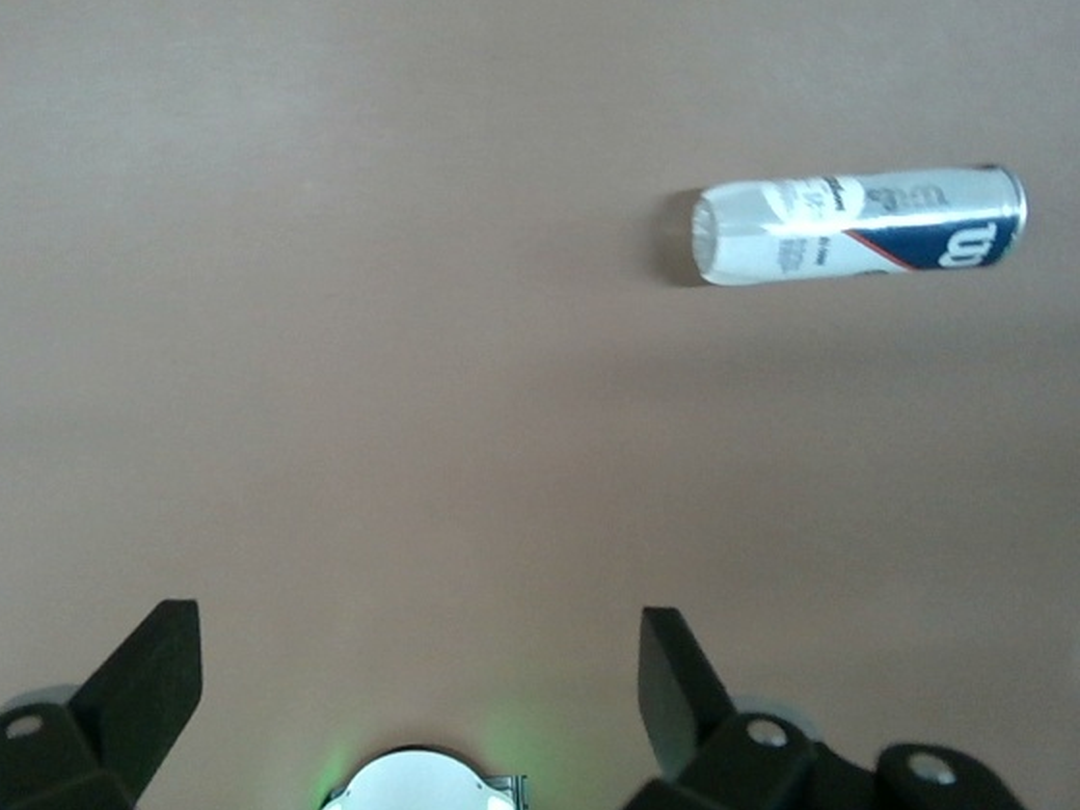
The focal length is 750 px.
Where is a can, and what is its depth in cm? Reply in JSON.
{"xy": [928, 218], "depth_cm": 51.2}
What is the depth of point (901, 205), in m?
0.512
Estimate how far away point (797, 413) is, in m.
0.626
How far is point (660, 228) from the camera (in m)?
0.585
